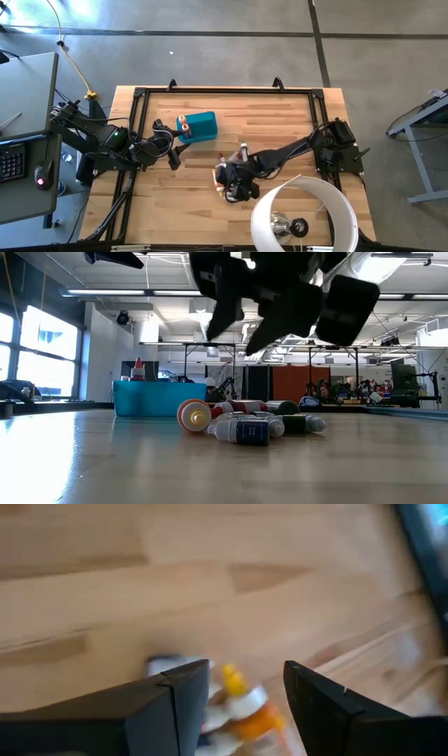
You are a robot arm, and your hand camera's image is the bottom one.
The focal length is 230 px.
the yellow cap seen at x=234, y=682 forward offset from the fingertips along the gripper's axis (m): 0.061
